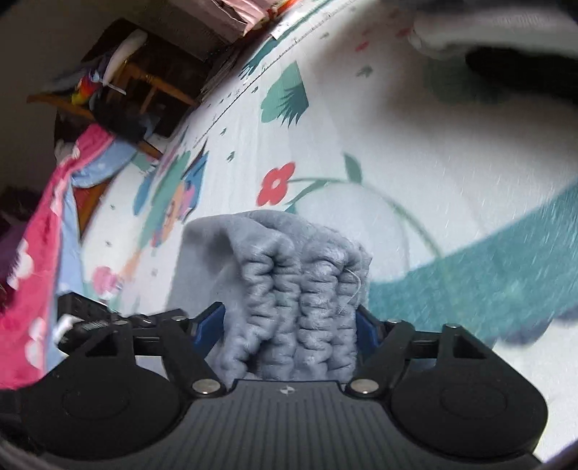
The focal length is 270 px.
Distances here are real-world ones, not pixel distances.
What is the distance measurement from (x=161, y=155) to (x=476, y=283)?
1406mm

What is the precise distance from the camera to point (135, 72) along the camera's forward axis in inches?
33.31

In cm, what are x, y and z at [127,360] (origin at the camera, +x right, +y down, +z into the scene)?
(-4.4, 3.4, 5.8)

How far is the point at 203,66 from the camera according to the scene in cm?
120.6

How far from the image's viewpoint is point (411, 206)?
15.7 cm

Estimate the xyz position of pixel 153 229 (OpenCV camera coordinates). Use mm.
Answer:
(-386, -18, 699)

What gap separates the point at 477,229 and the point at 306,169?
0.171 metres

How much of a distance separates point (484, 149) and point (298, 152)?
193mm

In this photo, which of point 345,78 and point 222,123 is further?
point 222,123

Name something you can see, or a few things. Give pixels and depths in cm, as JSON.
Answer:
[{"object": "printed mat", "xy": [397, 162], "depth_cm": 17.9}]

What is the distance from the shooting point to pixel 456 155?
0.472 feet

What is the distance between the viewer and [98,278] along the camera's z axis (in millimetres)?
770

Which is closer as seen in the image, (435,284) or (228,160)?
(435,284)

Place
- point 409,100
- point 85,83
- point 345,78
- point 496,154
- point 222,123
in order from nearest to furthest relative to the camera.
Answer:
point 496,154
point 409,100
point 345,78
point 222,123
point 85,83

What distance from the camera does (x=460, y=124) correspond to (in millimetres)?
149

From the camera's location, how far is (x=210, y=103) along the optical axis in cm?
85.0

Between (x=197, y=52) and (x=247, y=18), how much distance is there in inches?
31.01

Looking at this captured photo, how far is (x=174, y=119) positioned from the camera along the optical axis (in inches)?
51.51
